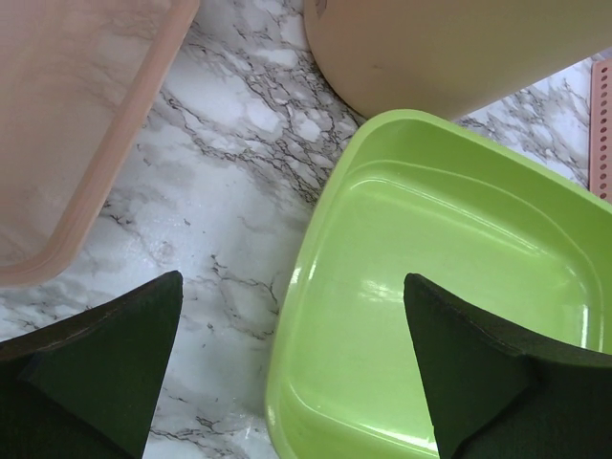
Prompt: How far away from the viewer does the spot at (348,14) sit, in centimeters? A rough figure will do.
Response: 28 cm.

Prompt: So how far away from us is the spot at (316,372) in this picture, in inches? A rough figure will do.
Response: 12 in.

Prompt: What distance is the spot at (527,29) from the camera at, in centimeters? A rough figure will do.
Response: 22 cm.

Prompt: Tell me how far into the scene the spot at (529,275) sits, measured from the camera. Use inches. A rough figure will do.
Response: 15 in.

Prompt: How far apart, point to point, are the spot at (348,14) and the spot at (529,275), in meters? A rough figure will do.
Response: 0.30 m.

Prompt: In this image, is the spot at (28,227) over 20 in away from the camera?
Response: No.

